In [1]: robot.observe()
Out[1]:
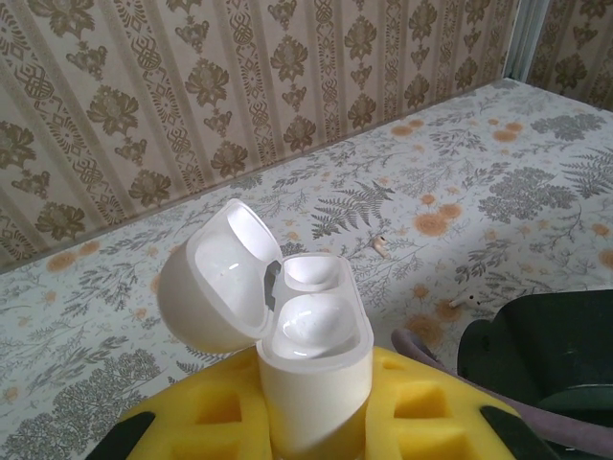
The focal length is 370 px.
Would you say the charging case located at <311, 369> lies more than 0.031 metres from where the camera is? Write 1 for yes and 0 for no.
1
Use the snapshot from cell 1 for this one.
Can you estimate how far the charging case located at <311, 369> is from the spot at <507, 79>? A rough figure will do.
0.97 metres
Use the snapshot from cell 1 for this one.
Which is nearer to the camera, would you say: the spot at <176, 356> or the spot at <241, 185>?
the spot at <176, 356>
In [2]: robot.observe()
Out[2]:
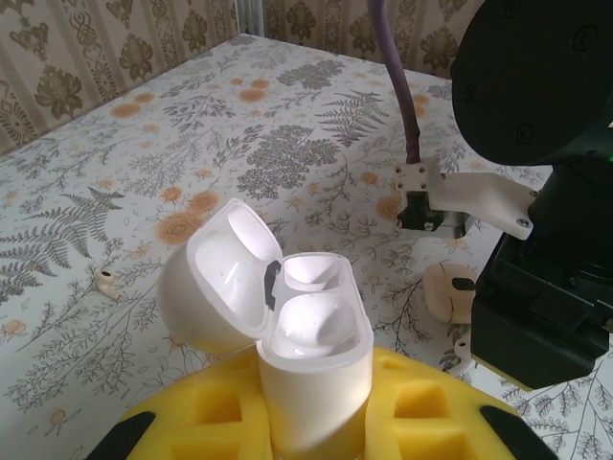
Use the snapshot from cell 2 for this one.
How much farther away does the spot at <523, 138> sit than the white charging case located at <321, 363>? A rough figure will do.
0.05 metres
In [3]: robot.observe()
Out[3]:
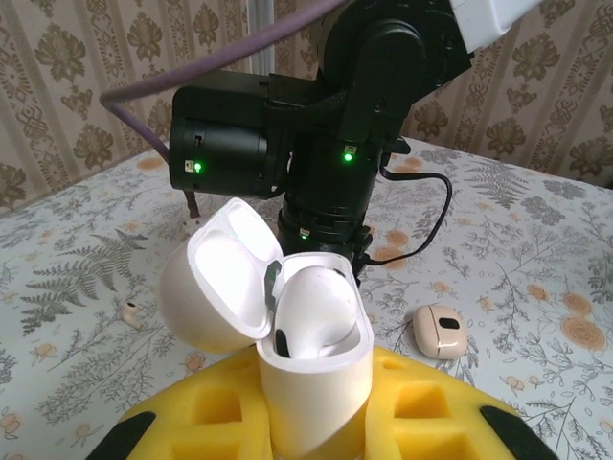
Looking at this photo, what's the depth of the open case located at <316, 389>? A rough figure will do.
0.06 metres
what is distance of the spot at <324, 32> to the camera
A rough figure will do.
0.18 metres
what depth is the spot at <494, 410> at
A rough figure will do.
0.06 metres
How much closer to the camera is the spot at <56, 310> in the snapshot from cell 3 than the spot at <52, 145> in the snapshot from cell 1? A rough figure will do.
0.16 metres
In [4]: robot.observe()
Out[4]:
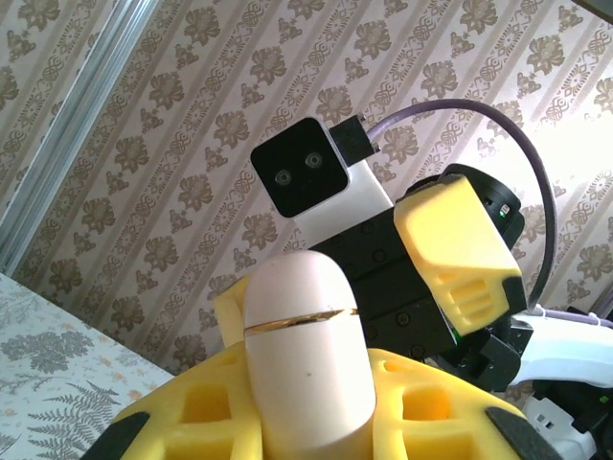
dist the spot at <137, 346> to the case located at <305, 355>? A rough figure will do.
0.77 metres
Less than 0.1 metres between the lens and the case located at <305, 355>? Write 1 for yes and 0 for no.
1
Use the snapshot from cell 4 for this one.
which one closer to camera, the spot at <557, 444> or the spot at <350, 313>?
the spot at <350, 313>
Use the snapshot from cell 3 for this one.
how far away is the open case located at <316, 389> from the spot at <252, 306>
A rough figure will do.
0.02 metres
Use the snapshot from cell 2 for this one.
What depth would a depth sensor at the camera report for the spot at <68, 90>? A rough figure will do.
0.53 metres
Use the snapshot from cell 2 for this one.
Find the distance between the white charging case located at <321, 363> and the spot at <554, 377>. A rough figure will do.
0.19 metres
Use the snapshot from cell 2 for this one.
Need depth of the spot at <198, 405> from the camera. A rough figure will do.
0.07 metres
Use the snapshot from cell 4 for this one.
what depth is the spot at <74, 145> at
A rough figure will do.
0.69 metres
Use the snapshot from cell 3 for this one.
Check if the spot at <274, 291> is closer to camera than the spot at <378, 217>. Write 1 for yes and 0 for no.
1
